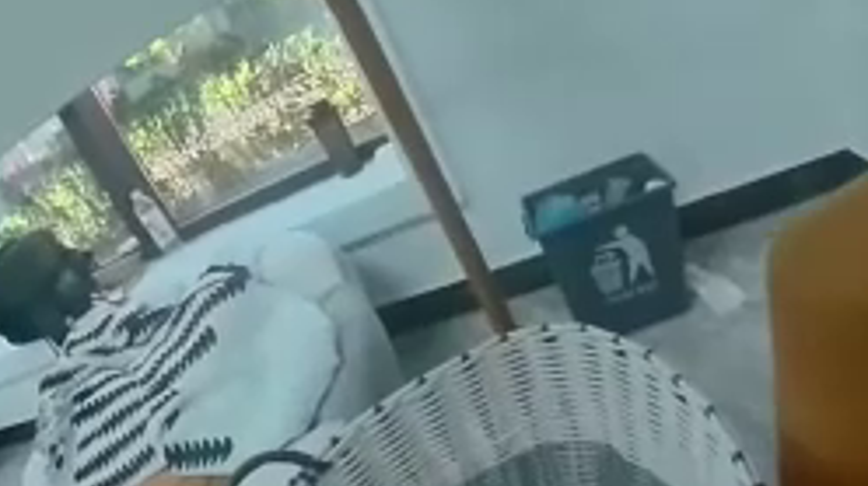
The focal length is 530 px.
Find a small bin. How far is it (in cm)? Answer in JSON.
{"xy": [607, 229], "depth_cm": 85.0}
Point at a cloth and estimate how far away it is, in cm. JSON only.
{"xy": [187, 382], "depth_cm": 83.3}
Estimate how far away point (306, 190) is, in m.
1.423
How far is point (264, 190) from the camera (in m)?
1.497
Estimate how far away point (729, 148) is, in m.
1.012
